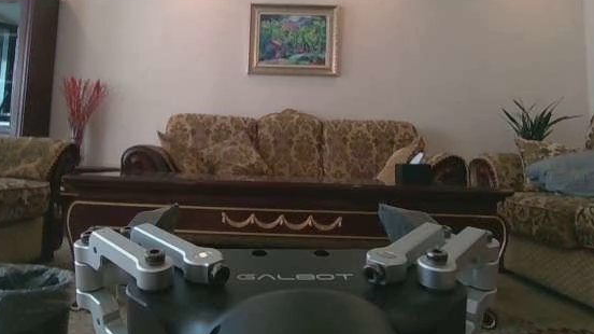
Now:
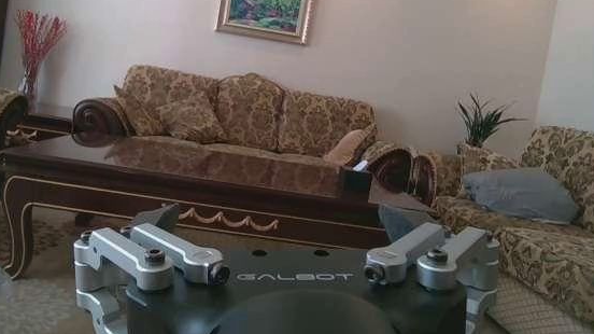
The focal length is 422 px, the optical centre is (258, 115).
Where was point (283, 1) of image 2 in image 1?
[309, 37]
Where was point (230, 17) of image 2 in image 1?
[260, 59]
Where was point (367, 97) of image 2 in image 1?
[406, 117]
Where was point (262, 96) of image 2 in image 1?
[301, 128]
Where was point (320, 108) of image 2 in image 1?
[361, 132]
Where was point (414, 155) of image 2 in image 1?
[468, 161]
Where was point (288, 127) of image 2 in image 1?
[332, 155]
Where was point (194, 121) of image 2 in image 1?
[237, 159]
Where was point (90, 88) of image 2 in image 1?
[134, 144]
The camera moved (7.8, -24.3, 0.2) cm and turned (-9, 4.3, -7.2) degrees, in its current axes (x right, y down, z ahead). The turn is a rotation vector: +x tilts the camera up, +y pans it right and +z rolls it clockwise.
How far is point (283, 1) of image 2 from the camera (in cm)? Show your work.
In image 1: (309, 37)
Lens distortion: small
With the camera's turn undone = (309, 37) rotated by (9, -4.3, 7.2) degrees = (292, -28)
Disparity in y = -28 − 1 = -29 px
Pixels from centre = -28 − 115 = -143 px
Depth = (focal length × move down − pixels from centre × move ahead) ÷ disparity = (422 × (-24.3) − (-143) × 0.2) ÷ (-29) = (-10254.6 − (-28.6)) ÷ (-29) = -10226 ÷ (-29) = 352.6 cm
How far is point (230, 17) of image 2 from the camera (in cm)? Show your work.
In image 1: (260, 59)
Lens distortion: small
With the camera's turn undone = (260, 59) rotated by (9, -4.3, 7.2) degrees = (239, -12)
Disparity in y = -12 − 17 = -29 px
Pixels from centre = -12 − 115 = -127 px
Depth = (focal length × move down − pixels from centre × move ahead) ÷ disparity = (422 × (-24.3) − (-127) × 0.2) ÷ (-29) = (-10254.6 − (-25.4)) ÷ (-29) = -10229.2 ÷ (-29) = 352.7 cm
